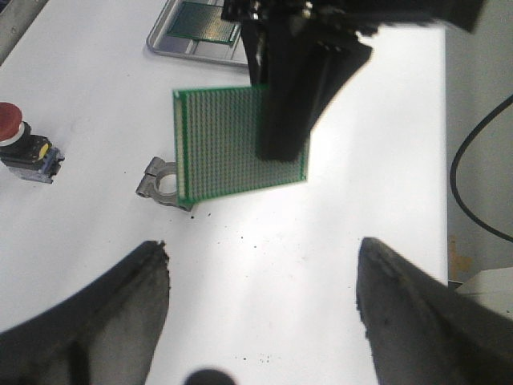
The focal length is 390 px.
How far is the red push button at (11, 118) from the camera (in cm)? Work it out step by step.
Physical span ~ 3.0 cm
Opposite edges: (11, 103), (11, 138)
Span in pixels = 138 - 103 = 35 px
Distance = focal length * physical span / span in pixels = 390 * 3.0 / 35 = 33.4 cm
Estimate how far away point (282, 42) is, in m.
0.178
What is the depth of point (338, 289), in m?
0.309
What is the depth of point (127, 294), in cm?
8.7
